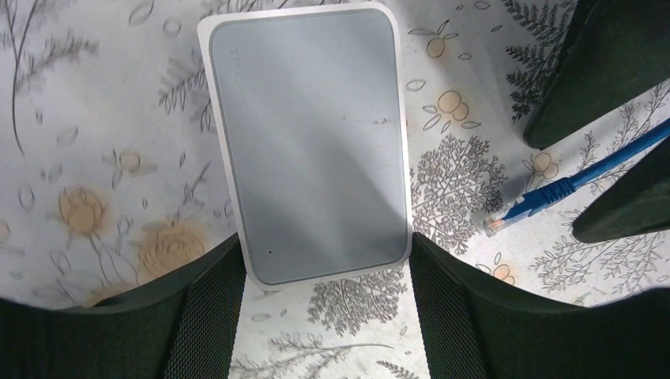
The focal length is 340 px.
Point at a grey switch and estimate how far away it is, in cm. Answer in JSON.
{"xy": [312, 142], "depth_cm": 12.7}
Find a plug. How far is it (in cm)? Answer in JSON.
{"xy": [506, 220], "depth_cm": 16.7}
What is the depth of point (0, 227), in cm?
13.6
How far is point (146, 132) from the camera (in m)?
0.136
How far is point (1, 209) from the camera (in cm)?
13.5
